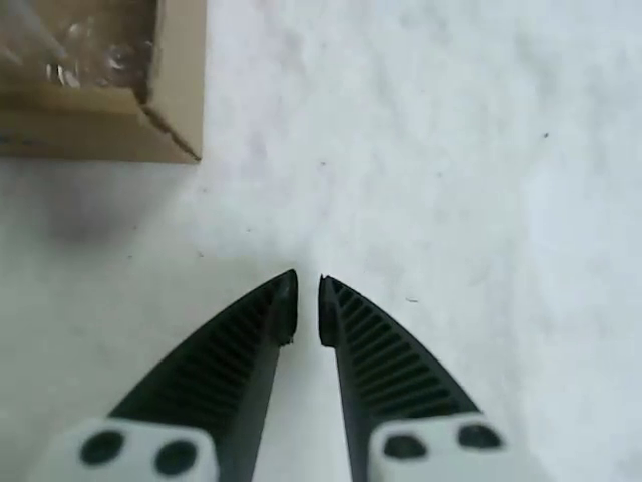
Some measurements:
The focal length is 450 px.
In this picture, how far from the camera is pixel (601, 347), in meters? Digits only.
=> 0.186
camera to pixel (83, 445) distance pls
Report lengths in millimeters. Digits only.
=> 75
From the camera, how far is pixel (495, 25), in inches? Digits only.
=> 7.7
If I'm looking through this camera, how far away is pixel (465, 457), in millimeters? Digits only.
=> 74
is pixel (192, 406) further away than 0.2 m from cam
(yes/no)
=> No.
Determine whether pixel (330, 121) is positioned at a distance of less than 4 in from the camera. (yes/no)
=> No.
